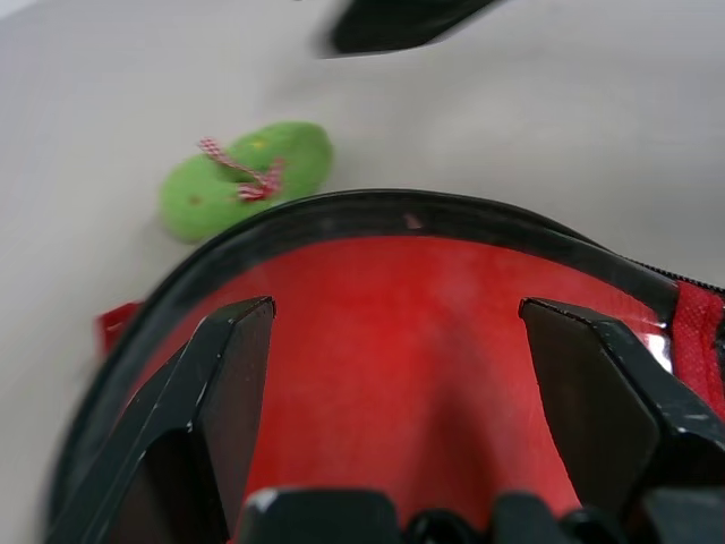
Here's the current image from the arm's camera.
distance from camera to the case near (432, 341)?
0.133 m.
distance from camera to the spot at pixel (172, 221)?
0.189 m.
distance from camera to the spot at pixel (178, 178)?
0.199 m.
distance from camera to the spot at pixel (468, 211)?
0.163 m.
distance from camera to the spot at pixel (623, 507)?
0.067 m.
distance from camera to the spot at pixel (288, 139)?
0.211 m.
